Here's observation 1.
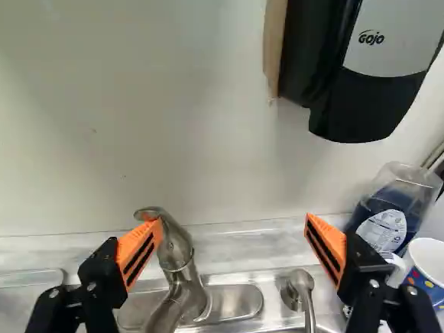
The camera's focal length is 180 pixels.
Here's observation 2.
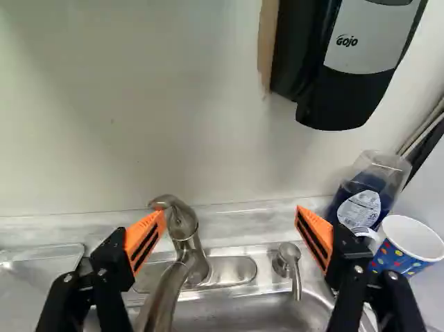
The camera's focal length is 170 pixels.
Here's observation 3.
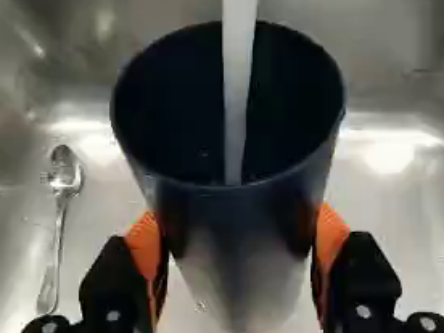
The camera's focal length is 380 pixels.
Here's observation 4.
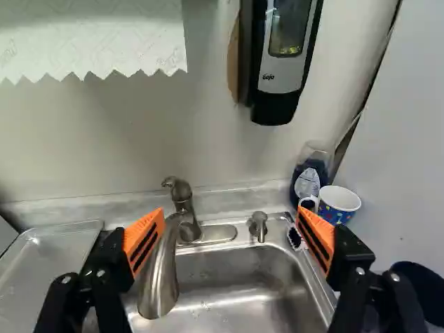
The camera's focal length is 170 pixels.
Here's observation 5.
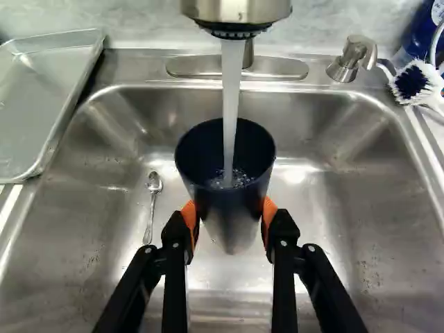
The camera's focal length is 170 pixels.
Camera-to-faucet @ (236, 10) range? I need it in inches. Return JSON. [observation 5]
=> {"result_in": 2.4}
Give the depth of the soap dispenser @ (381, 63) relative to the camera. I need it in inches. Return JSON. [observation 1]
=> {"result_in": 5.4}
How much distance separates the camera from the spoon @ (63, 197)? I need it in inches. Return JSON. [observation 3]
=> {"result_in": 16.8}
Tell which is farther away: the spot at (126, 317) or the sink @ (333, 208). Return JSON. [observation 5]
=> {"result": "sink @ (333, 208)"}
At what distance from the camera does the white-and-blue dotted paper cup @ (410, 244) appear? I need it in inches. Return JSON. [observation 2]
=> {"result_in": 10.0}
